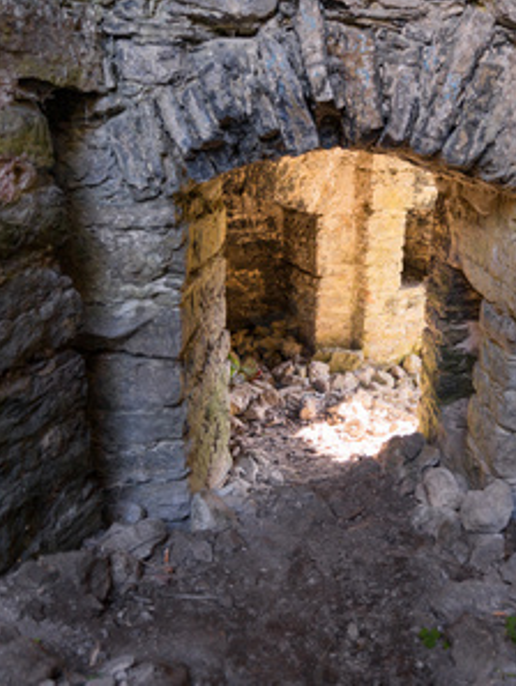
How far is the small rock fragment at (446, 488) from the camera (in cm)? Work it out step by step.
Opposite edges: (444, 467), (444, 510)
Real size ≈ 23.5 cm
Size in pixels = 510 − 467 = 43 px
Focal length ≈ 570 px
Distance from the camera = focal length × real size / size in pixels = 570 × 23.5 / 43 = 311.5 cm
